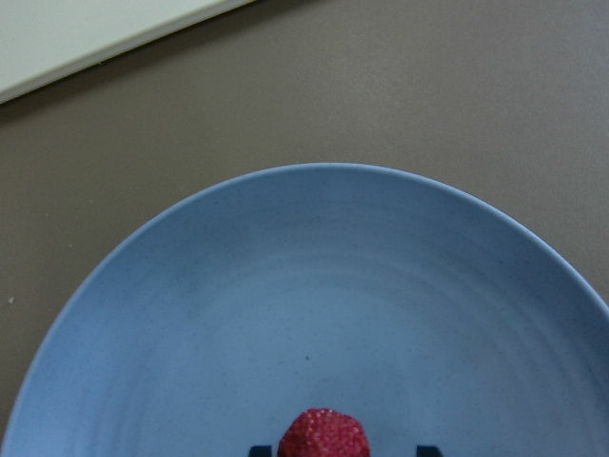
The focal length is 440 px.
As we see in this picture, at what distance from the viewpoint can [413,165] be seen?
0.675 feet

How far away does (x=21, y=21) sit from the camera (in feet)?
0.89

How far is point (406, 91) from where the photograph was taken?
0.22 metres

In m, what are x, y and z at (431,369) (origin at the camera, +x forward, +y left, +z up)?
(0.170, -0.049, -0.055)

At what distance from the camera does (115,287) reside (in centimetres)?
17.4

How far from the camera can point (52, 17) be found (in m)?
0.27

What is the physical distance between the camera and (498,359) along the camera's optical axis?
0.17 m

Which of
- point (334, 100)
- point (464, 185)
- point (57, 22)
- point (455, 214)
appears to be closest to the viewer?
point (455, 214)

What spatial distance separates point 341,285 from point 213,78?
0.14 m

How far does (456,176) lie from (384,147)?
1.41 inches

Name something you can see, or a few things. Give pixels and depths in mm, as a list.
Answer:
- plate [285,285]: 186 mm
- strawberry [324,436]: 145 mm

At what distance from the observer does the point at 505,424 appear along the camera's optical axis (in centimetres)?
15.9

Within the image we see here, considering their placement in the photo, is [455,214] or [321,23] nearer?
[455,214]

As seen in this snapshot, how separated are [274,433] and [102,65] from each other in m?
0.22

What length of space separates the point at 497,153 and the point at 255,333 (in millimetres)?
135

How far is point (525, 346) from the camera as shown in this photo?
162 mm

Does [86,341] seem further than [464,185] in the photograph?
No

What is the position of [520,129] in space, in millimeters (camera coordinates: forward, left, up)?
(205, -100, 46)
